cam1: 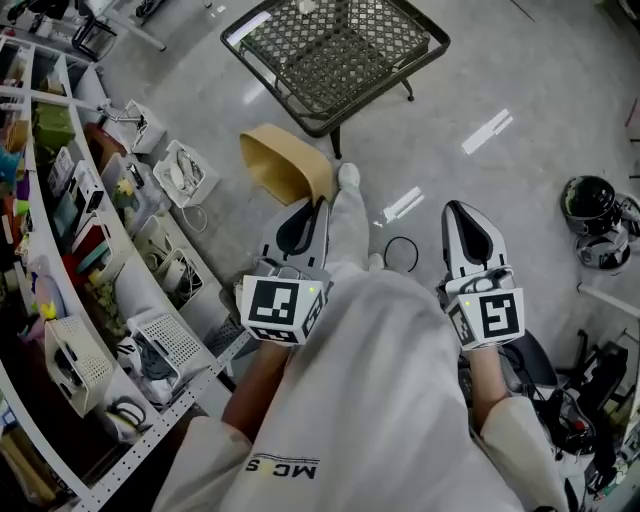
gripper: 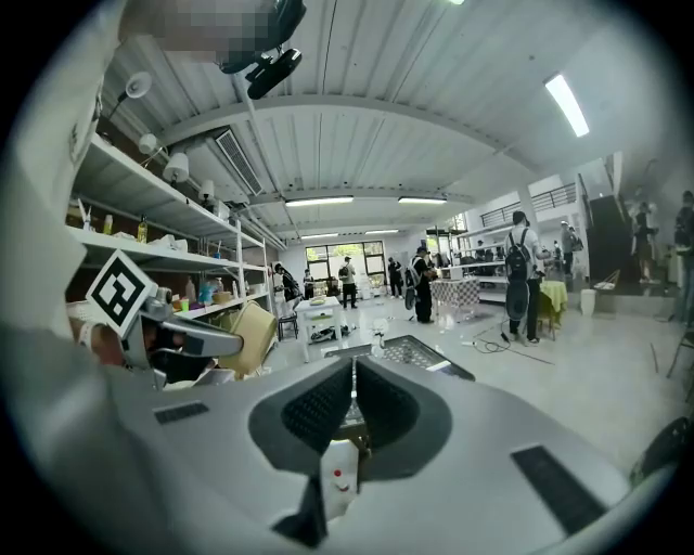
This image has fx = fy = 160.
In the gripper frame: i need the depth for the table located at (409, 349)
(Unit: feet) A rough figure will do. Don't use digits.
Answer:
Three feet.
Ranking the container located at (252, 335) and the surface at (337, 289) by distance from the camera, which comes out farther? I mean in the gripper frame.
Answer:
The surface at (337, 289).
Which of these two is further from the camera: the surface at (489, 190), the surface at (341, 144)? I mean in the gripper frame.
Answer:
The surface at (489, 190).
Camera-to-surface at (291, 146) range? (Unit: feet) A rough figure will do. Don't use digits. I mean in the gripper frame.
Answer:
Six feet.
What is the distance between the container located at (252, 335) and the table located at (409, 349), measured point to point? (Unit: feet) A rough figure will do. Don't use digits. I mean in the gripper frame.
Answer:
Three feet.
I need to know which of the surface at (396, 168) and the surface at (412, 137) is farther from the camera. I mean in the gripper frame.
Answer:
The surface at (396, 168).
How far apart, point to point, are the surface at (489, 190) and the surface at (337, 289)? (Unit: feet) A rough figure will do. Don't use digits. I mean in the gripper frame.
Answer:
Seventeen feet.
